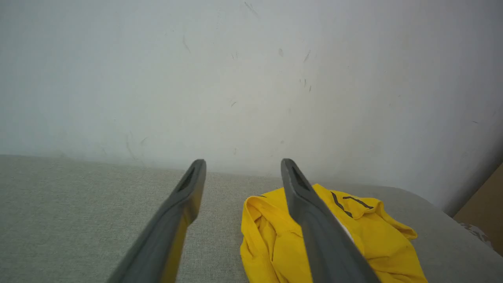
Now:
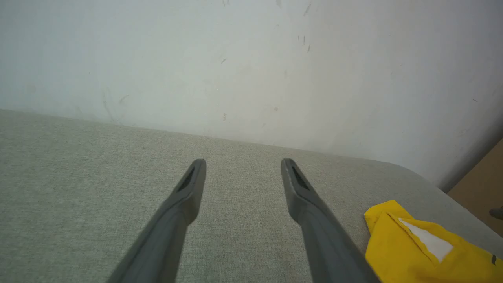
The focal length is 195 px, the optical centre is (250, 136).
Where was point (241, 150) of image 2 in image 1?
[248, 185]
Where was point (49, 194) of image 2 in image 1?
[87, 237]
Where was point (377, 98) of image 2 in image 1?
[377, 128]
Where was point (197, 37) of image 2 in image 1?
[209, 80]
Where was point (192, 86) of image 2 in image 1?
[203, 121]
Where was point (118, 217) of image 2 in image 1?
hidden
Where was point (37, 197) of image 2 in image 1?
[77, 240]
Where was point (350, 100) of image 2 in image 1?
[351, 131]
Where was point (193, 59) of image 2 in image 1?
[205, 99]
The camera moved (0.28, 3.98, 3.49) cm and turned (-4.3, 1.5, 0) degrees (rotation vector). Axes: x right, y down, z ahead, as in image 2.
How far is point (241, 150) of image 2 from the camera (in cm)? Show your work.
Same point in image 1: (248, 185)
Lens distortion: small
Corrected for the turn = (248, 185) rotated by (4.3, -1.5, 0) degrees = (243, 170)
Disparity in y = 170 - 150 = 20 px
Pixels from centre = 170 - 136 = 34 px
Depth = (focal length × move down - pixels from centre × move ahead) / disparity = (195 × 3.98 - 34 × 3.49) / 20 = (776.1 - 118.66) / 20 = 657.44 / 20 = 32.9 cm
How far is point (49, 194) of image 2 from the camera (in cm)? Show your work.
Same point in image 1: (87, 237)
Lens distortion: too large to triangulate
Estimated depth ≈ 16.6 cm
